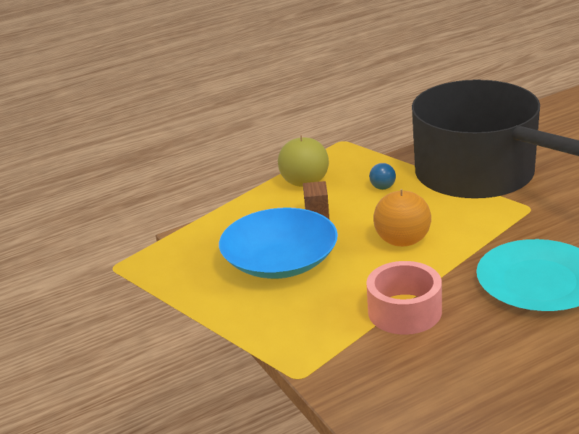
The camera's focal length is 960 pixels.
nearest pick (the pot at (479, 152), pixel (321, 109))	pot at (479, 152)
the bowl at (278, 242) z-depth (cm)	143
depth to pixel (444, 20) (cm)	392
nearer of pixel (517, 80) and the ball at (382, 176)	ball at (382, 176)
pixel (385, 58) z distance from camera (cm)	362
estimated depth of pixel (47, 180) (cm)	301
